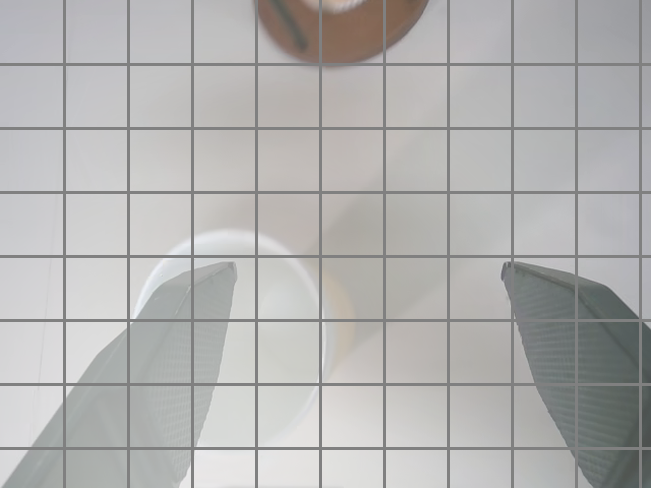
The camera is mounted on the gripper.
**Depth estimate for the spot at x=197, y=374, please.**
7.6cm.

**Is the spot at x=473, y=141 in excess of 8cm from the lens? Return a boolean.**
True

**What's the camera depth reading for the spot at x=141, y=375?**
5.8cm.

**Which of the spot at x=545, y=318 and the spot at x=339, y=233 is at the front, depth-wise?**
The spot at x=545, y=318.

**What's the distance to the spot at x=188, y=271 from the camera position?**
9.1cm.

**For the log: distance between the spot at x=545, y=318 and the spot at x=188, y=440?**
7.5cm.

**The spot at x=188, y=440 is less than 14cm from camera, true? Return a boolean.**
True

